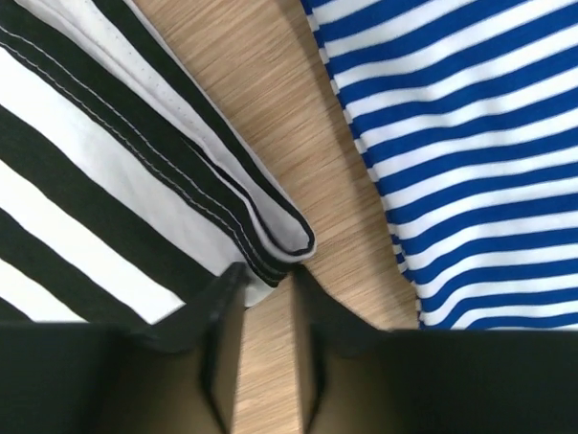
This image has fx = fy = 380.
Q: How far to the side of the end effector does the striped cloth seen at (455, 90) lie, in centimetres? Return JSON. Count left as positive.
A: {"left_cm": -5.2}
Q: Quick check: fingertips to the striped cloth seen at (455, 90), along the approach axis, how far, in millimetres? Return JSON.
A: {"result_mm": 11}
